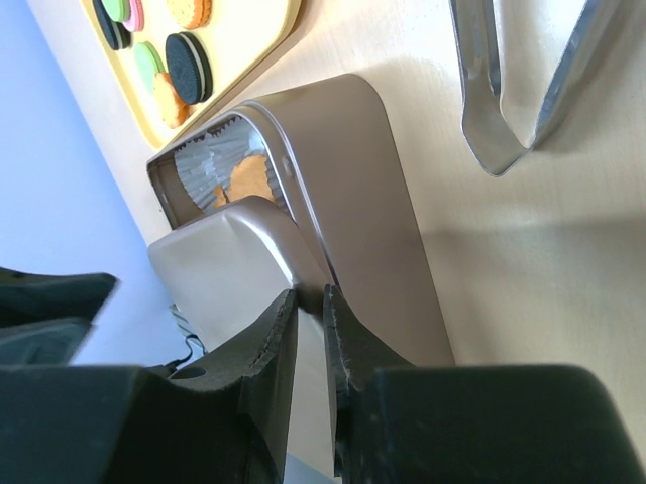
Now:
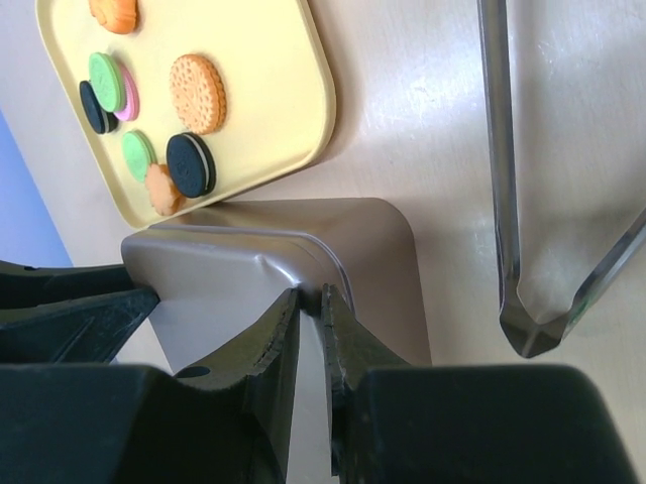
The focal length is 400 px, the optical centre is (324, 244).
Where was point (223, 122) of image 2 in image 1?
[210, 10]
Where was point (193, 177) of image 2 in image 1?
[189, 80]
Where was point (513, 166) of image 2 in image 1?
out of view
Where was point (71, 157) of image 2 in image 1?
[105, 90]
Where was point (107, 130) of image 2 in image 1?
[121, 46]
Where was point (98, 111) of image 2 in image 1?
[108, 23]
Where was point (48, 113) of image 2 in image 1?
[84, 46]
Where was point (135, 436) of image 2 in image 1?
on the gripper
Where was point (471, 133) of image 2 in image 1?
out of view
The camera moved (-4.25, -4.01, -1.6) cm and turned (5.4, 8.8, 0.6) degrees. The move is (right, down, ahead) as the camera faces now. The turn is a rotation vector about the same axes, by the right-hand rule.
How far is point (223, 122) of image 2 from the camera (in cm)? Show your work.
Same point in image 1: (210, 10)
Lens distortion: small
With the camera's turn undone = (210, 10) rotated by (-5.4, -8.8, -0.6) degrees = (145, 48)
Disparity in x = 145 − 223 = -78 px
Pixels from centre = 145 − 324 = -179 px
Depth = (focal length × move right − pixels from centre × move ahead) / disparity = (400 × (-4.25) − (-179) × (-1.6)) / (-78) = (-1700 − 286.4) / (-78) = -1986.4 / (-78) = 25.5 cm
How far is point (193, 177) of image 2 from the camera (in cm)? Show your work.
Same point in image 1: (189, 80)
Lens distortion: small
With the camera's turn undone = (189, 80) rotated by (-5.4, -8.8, -0.6) degrees = (121, 115)
Disparity in x = 121 − 193 = -72 px
Pixels from centre = 121 − 324 = -203 px
Depth = (focal length × move right − pixels from centre × move ahead) / disparity = (400 × (-4.25) − (-203) × (-1.6)) / (-72) = (-1700 − 324.8) / (-72) = -2024.8 / (-72) = 28.1 cm
